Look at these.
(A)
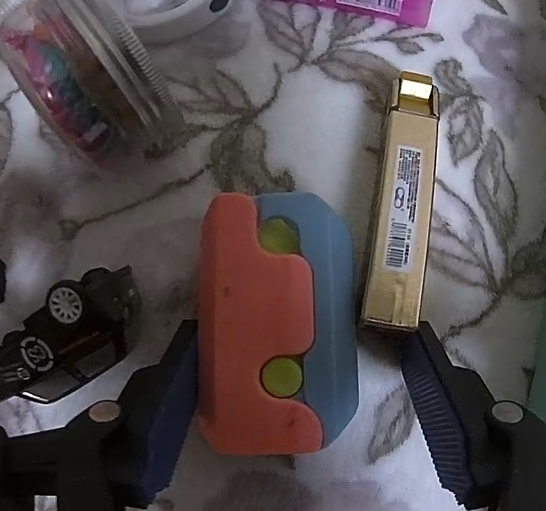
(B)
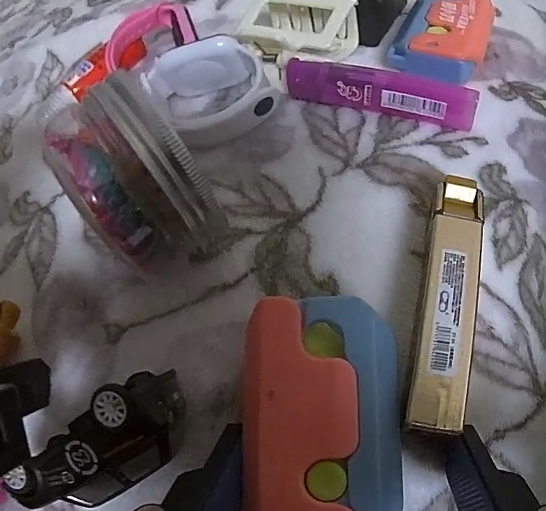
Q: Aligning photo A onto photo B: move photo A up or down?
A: down
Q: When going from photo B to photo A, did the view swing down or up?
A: down
